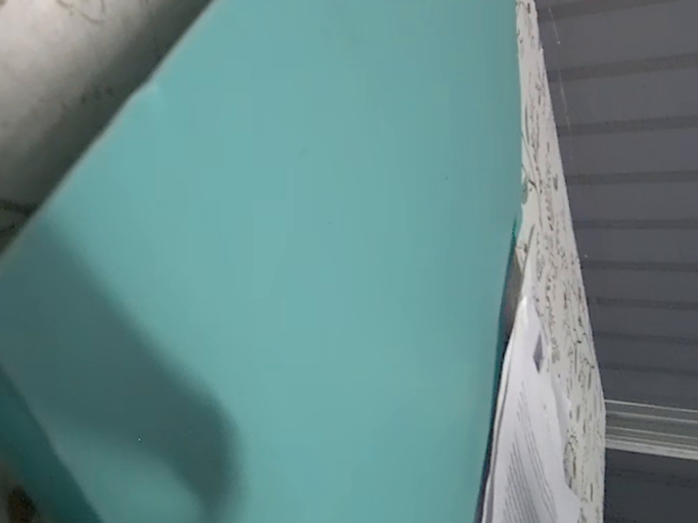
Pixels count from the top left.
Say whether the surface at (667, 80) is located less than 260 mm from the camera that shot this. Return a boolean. false
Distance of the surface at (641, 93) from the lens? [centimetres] 60.1 cm
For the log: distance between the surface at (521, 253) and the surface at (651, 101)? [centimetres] 25.4 cm
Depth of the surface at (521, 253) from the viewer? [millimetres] 427 mm
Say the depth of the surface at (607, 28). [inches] 22.3 in
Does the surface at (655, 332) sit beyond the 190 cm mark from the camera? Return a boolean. false
